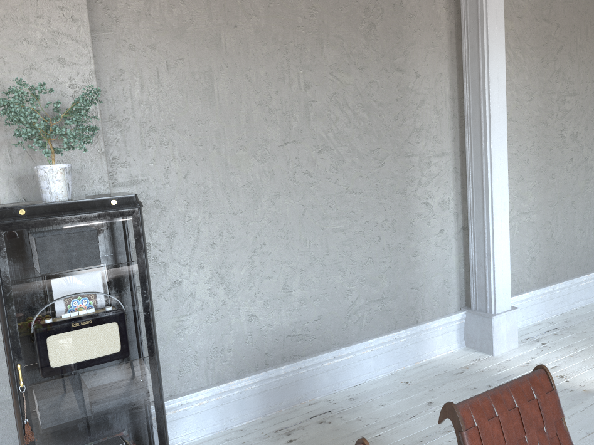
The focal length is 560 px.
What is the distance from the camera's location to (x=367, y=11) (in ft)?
11.8

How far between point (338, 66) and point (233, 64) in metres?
0.72

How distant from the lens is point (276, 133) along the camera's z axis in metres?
3.33

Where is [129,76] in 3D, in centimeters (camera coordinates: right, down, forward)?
(-86, -75, 288)

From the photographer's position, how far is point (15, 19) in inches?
95.9

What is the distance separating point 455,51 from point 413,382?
7.77 feet

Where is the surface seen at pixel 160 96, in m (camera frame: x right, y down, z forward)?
(-0.72, -0.67, 2.97)

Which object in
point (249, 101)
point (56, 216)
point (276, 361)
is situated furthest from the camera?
point (276, 361)

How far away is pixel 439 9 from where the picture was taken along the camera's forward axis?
3.91 m

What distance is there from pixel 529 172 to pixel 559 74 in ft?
2.92

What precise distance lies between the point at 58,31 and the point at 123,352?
1.45 metres

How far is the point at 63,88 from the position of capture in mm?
2549

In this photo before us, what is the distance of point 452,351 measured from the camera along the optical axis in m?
4.18

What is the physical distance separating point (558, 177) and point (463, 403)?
3.48m

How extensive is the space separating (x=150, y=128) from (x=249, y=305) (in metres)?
1.17

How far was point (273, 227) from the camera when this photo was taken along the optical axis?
11.0 ft

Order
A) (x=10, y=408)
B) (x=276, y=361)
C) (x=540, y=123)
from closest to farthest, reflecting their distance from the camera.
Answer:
(x=10, y=408)
(x=276, y=361)
(x=540, y=123)

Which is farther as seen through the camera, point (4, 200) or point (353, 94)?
point (353, 94)

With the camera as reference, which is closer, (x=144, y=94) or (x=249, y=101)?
(x=144, y=94)

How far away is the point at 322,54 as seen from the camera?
346cm

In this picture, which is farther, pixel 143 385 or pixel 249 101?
pixel 249 101

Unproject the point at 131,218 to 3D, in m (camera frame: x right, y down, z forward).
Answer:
(-0.69, -0.02, 2.33)

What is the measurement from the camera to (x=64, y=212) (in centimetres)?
220
